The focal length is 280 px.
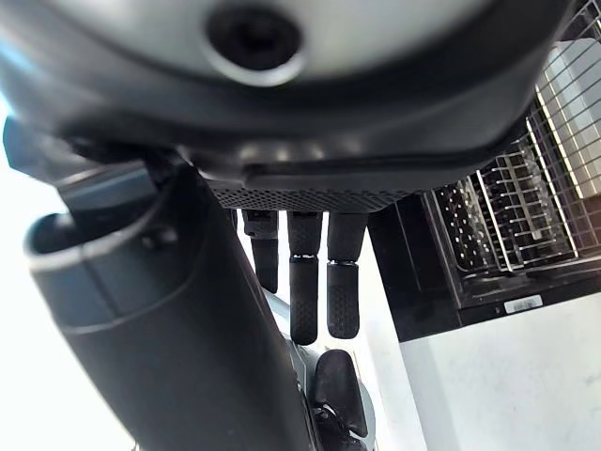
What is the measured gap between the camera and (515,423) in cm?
32.3

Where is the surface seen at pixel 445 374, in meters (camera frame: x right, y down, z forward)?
(0.167, 0.156, 0.321)

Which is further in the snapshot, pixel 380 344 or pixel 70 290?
pixel 380 344

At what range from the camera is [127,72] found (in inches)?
1.61

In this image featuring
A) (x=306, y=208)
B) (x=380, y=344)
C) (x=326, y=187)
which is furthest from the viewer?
(x=380, y=344)

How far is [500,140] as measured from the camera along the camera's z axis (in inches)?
2.14

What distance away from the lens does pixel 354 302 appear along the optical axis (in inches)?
5.64

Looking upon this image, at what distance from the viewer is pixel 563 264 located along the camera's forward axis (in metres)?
0.374

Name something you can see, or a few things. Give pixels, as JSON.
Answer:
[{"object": "wire rack", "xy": [507, 226]}]

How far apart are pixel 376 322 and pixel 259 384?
0.863 ft

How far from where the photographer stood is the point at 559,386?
1.126 ft

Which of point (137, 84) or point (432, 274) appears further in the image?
point (432, 274)

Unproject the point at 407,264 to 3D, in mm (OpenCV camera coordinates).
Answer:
(133, 34, 347)

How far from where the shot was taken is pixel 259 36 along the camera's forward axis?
0.132 ft

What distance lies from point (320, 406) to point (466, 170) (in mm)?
98

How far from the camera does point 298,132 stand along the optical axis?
0.051 meters

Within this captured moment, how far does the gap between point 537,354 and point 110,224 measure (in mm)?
469

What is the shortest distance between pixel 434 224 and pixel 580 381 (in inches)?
10.42
